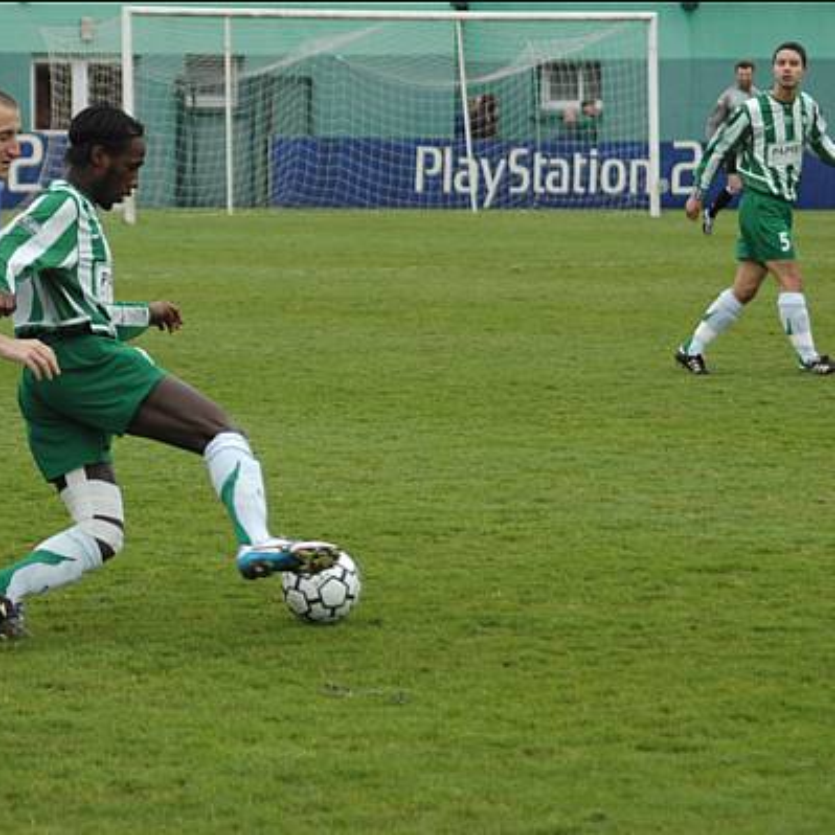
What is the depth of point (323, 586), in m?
14.19
